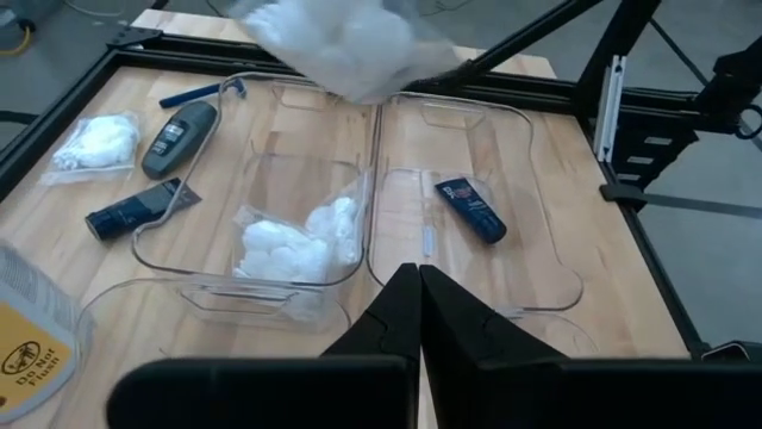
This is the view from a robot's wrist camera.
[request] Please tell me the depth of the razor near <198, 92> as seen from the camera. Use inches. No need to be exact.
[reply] 21 inches
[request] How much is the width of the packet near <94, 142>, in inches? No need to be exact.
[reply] 4 inches
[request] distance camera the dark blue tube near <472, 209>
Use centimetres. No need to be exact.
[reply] 45 centimetres
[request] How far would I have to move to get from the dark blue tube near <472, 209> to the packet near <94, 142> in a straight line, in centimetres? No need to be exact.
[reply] 44 centimetres
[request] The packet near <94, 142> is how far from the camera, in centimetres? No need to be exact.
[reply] 44 centimetres
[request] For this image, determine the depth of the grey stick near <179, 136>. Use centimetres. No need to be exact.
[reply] 45 centimetres
